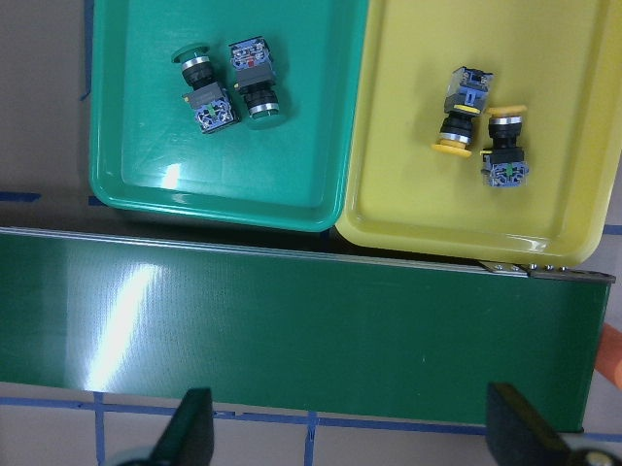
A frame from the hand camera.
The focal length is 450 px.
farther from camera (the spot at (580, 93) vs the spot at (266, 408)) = spot at (266, 408)
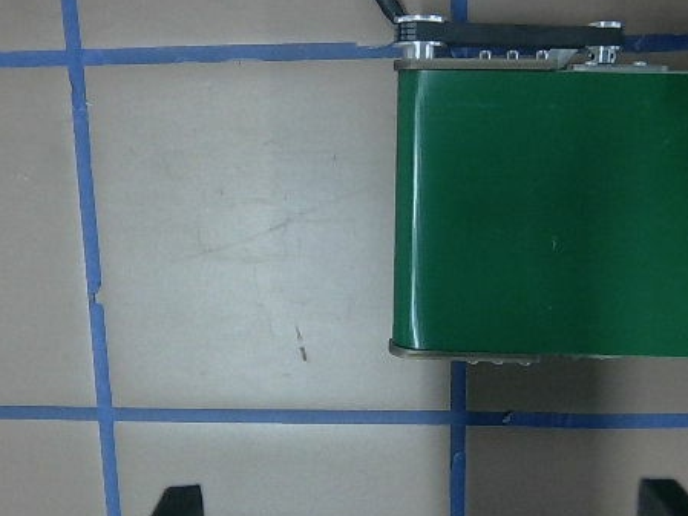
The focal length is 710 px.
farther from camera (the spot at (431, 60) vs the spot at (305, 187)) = spot at (305, 187)
